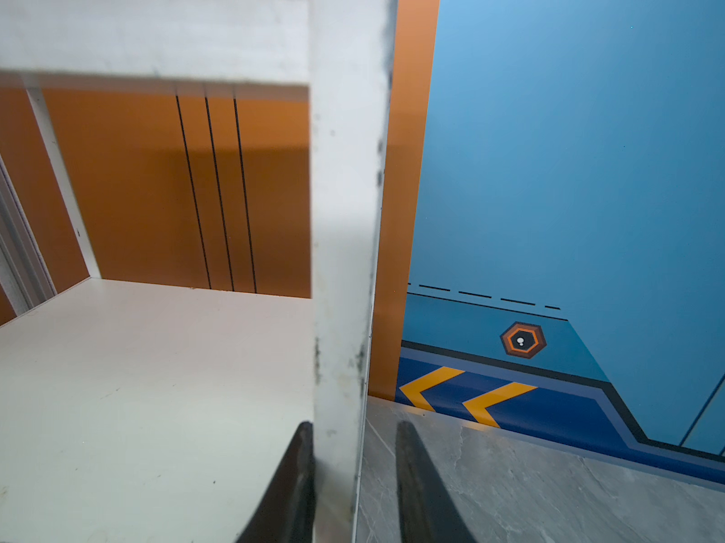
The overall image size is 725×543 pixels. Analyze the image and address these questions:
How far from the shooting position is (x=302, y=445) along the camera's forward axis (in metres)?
0.08

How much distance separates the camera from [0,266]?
47.3 cm

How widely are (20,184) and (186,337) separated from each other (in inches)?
18.05

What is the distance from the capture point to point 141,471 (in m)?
0.15

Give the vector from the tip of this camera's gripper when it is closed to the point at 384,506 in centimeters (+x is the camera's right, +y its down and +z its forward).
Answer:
(2.2, 16.3, 20.3)

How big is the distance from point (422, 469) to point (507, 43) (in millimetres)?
296

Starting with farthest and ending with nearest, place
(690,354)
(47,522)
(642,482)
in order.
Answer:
(642,482)
(690,354)
(47,522)

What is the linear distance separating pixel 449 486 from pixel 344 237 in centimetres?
34.9

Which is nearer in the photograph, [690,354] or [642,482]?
[690,354]

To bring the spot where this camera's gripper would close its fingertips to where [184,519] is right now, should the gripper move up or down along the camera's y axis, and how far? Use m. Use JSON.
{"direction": "down", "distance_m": 0.055}

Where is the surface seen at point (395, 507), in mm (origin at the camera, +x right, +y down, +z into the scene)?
(32, 211, 298)

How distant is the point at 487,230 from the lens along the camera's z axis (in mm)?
309

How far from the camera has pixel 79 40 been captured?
47mm

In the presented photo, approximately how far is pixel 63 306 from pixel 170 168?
184mm

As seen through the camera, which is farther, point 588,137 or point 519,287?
point 519,287

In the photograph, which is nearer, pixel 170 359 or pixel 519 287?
pixel 170 359

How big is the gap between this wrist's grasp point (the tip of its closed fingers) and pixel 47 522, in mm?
151

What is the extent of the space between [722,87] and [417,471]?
34.6 cm

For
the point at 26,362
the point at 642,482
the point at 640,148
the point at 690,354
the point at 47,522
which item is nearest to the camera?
the point at 47,522

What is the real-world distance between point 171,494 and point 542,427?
0.41m

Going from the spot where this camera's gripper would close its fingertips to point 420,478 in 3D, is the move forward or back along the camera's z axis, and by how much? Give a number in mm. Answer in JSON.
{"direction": "back", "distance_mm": 25}

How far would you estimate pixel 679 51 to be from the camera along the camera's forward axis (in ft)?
0.73

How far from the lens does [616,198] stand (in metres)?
0.27

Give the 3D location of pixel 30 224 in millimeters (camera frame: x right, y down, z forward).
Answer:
(-523, -70, 477)

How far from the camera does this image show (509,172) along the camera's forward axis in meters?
0.28

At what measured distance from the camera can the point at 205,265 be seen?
421 mm

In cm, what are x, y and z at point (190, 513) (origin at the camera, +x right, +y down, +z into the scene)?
(-7.7, 10.2, 14.0)
